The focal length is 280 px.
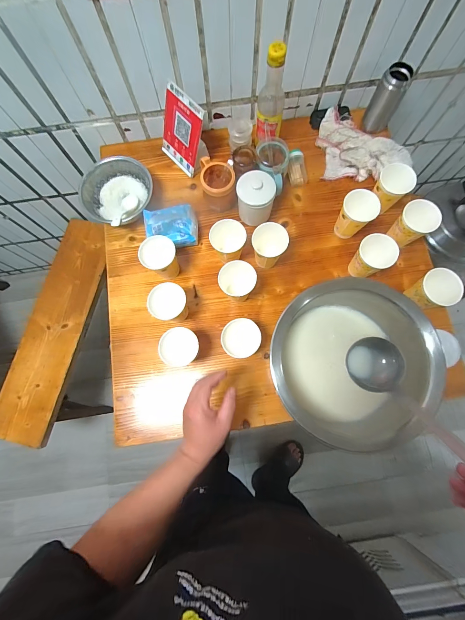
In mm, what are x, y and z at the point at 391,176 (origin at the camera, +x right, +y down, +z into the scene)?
(352, -295, 619)

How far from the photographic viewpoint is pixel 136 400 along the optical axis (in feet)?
2.087

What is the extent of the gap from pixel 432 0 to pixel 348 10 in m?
0.176

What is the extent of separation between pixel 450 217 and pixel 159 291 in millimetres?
1076

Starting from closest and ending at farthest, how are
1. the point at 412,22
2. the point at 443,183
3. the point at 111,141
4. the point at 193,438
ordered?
the point at 193,438 → the point at 412,22 → the point at 111,141 → the point at 443,183

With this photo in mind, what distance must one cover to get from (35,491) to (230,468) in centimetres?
94.2

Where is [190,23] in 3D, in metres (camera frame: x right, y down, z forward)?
(-0.083, -0.563, 0.551)

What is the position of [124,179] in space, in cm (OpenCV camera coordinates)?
(-28.5, -34.4, 74.0)

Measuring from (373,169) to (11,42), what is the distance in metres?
0.819

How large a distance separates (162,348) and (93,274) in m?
0.617

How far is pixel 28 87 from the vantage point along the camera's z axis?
61.7 centimetres

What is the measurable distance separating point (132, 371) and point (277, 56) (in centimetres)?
70.5

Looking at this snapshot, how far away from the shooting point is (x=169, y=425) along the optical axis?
619 mm

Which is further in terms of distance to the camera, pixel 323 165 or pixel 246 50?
pixel 323 165

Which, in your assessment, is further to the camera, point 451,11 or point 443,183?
point 443,183

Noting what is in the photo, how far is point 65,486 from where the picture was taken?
54.24 inches

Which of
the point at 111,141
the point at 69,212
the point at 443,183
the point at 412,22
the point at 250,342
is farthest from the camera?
the point at 443,183

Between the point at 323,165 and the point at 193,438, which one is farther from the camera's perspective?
the point at 323,165

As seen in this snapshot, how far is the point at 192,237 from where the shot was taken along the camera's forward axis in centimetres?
68.0

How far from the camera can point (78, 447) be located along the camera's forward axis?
1.426m

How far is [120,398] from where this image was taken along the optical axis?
64.1 cm

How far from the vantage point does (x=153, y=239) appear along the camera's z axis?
0.596 m

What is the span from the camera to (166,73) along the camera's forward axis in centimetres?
63.3
